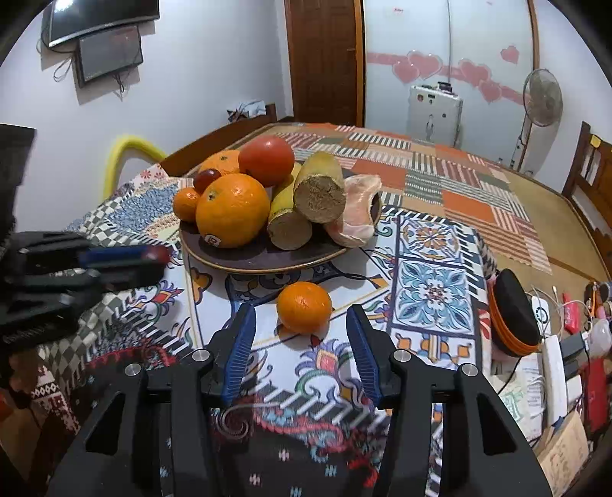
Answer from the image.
In the wrist camera's frame, what's the left/right, up/down and forward/back translation from the plate seen at x=264, y=260 to the patterned cloth seen at x=432, y=275?
a) right by 0.136m, down by 0.013m, back by 0.005m
b) left by 0.136m, down by 0.013m, back by 0.005m
a)

Fingers open to 0.02m. Is the loose small orange seen at x=303, y=307 too wide for them?
a) Yes
b) No
a)

quick one: does the loose small orange seen at x=303, y=307 move right or left to get to the patterned cloth seen at x=432, y=275?
a) left
b) right
b)

